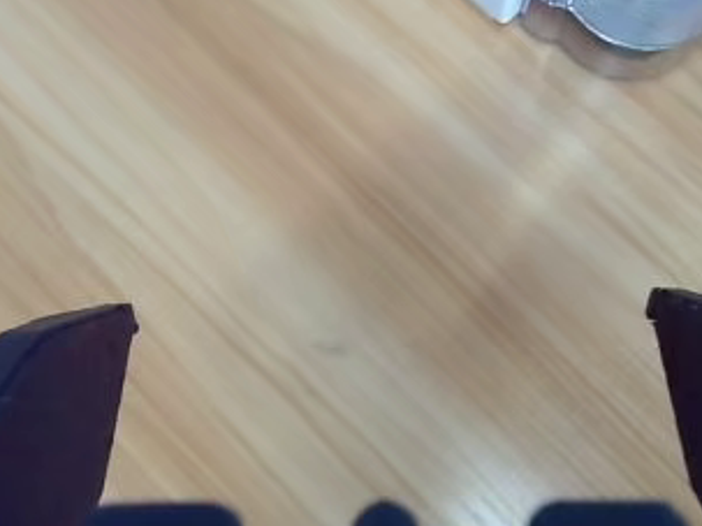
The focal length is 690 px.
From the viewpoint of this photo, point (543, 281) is 0.29 m away.
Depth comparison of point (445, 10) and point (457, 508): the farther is point (445, 10).
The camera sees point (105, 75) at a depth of 0.33 m.
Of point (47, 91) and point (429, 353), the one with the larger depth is point (47, 91).
